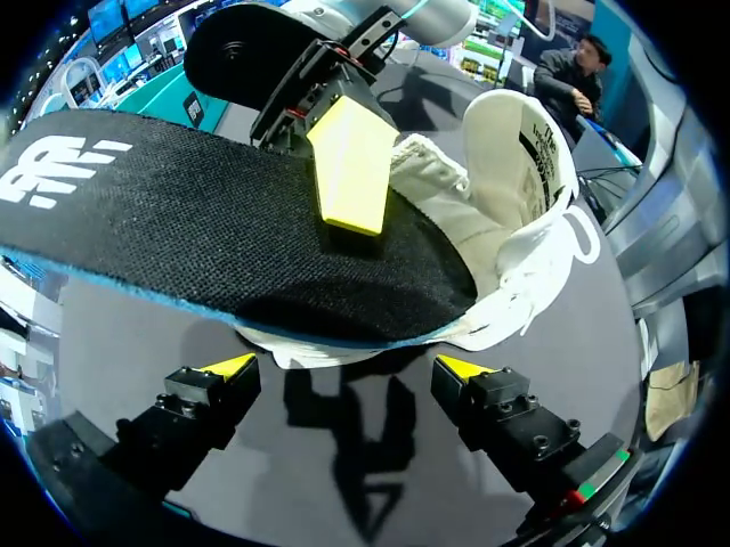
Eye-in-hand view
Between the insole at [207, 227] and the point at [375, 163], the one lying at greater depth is the point at [375, 163].
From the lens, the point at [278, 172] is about 2.5 inches away.
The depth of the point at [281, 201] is 2.4 inches.
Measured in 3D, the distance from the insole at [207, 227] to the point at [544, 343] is 10.3 inches.
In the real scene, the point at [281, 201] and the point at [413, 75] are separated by 22.9 inches, point to point.
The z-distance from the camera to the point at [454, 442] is 5.7 inches.
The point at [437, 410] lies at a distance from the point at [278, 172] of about 7.3 inches.
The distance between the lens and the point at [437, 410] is 6.2 inches.
